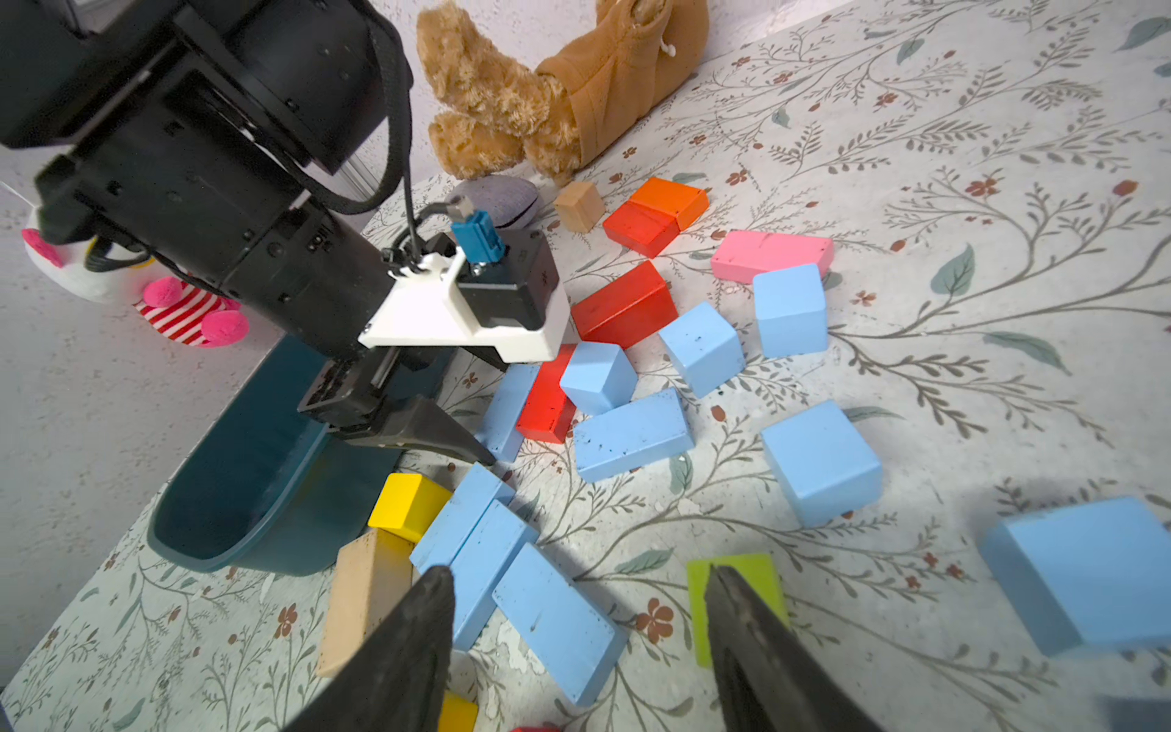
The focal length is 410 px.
[INFO] the yellow cube located at (412, 499) span across: 0.035 m
[INFO] further back: the green block or the yellow cube located at (412, 499): The yellow cube
[INFO] the green block located at (762, 575) distance from the yellow cube located at (412, 499): 0.184 m
